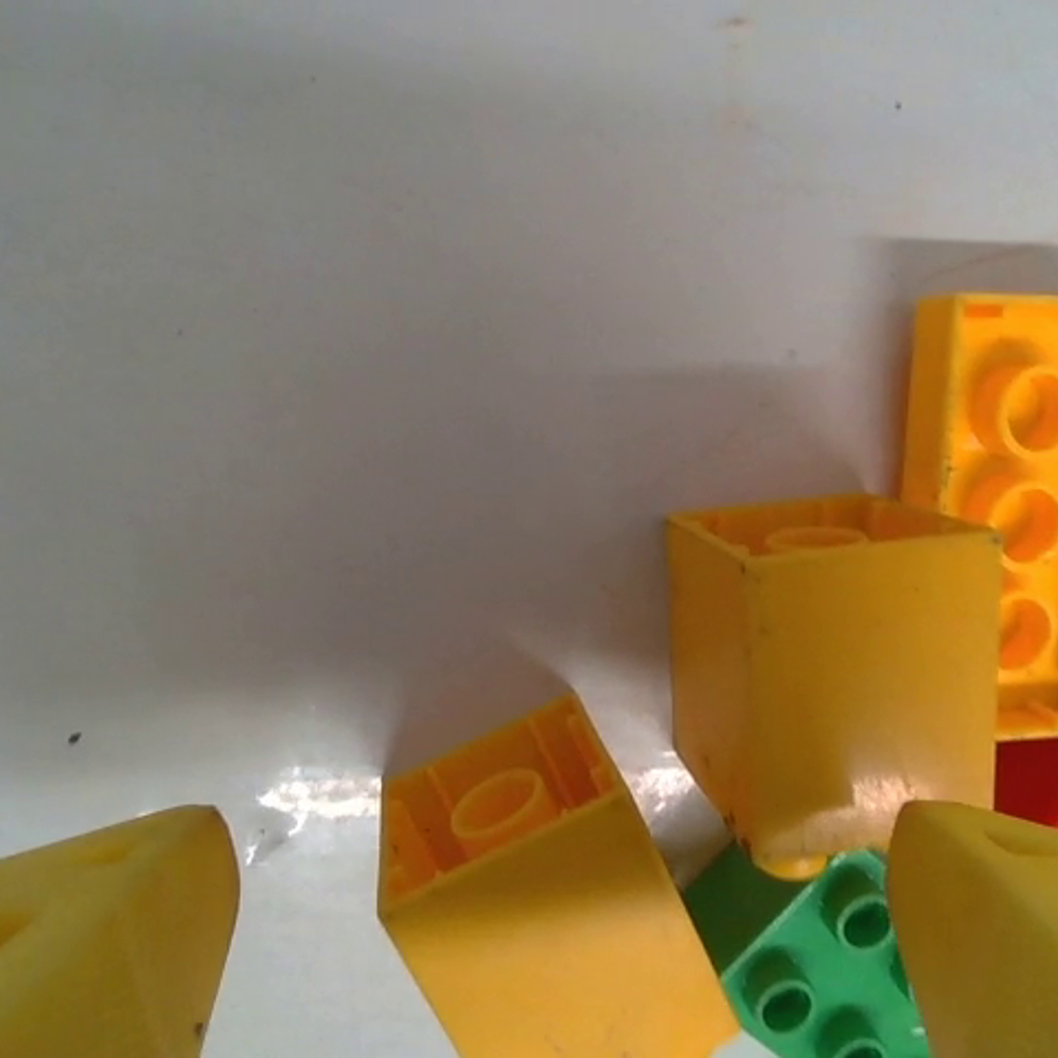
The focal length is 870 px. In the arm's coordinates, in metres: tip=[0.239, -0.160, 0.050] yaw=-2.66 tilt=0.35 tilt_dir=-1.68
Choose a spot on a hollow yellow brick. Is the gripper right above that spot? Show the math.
Hollow yellow brick: at (532, 913)
Spot straight below the gripper: (550, 827)
Gap right in the image ~ -0.003 m
Gap up in the image ~ -0.010 m
Image right, in the arm's axes = (cos(yaw), sin(yaw)) = (cos(-2.66), sin(-2.66)) = (-0.886, -0.463)
Image up, in the arm's axes = (-sin(yaw), cos(yaw)) = (0.463, -0.886)
Move = gap right * image right + gap up * image up = -0.003 * (-0.886, -0.463) + (-0.010) * (0.463, -0.886) = (-0.002, 0.010) m
Goal = tip + move = (0.239, -0.160) + (-0.002, 0.010) = (0.237, -0.150) m
Length of the move = sqrt((-0.002)**2 + 0.010**2) = 0.010 m
Lined up (within 0.02 m)? 0.010 < 0.02, so yes
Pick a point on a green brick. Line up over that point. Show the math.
Green brick: at (805, 959)
Spot straight below the gripper: (550, 827)
Gap right in the image ~ 0.038 m
Gap up in the image ~ -0.031 m
Image right, in the arm's axes = (cos(yaw), sin(yaw)) = (cos(-2.66), sin(-2.66)) = (-0.886, -0.463)
Image up, in the arm's axes = (-sin(yaw), cos(yaw)) = (0.463, -0.886)
Move = gap right * image right + gap up * image up = 0.038 * (-0.886, -0.463) + (-0.031) * (0.463, -0.886) = (-0.048, 0.010) m
Goal = tip + move = (0.239, -0.160) + (-0.048, 0.010) = (0.191, -0.150) m
Length of the move = sqrt((-0.048)**2 + 0.010**2) = 0.049 m
Lined up already (within 0.02 m)? 0.049 >= 0.02, so no
